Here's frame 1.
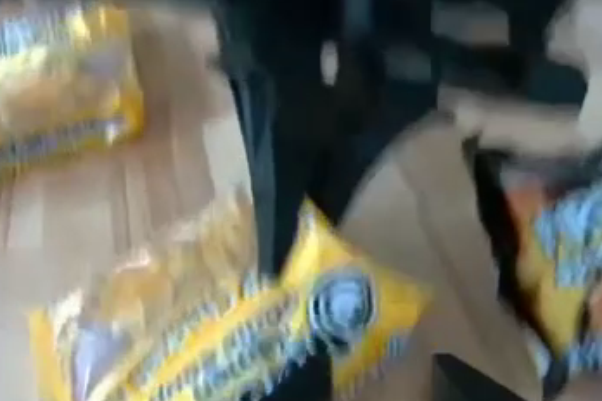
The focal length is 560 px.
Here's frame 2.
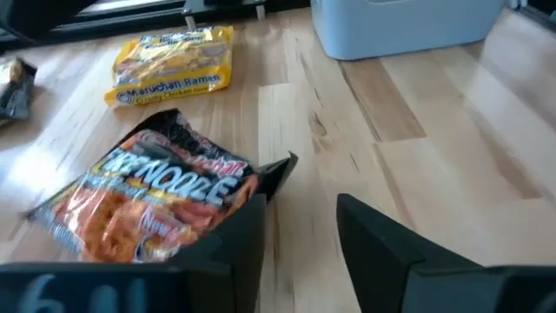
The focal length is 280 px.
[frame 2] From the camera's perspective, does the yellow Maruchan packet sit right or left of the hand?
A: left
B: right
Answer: A: left
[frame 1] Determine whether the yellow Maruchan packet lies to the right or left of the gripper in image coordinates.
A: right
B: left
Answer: B: left
